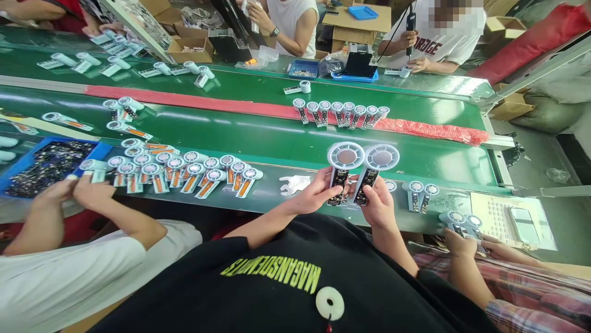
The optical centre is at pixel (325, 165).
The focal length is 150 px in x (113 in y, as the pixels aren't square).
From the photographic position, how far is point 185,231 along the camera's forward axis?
65.9 centimetres

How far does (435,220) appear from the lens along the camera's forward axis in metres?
0.588

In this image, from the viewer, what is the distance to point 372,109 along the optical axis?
713 mm

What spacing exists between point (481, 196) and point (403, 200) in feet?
1.206

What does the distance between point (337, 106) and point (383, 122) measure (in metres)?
0.260

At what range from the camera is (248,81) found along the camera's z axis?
0.858 meters

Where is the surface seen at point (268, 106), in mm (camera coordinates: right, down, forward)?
(-295, -411, 756)

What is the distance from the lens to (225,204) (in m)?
0.582

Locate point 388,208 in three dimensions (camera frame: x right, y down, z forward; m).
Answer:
(0.112, 0.099, 0.254)

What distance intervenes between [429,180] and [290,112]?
80.4 centimetres

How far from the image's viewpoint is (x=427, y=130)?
29.70 inches

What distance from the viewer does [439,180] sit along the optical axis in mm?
704

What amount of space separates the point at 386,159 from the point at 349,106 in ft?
2.014

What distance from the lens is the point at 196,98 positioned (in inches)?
29.50

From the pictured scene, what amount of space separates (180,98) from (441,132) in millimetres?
1379

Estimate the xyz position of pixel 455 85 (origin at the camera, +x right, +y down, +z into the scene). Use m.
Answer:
(0.821, -0.672, 0.910)

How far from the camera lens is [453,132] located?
0.759 meters
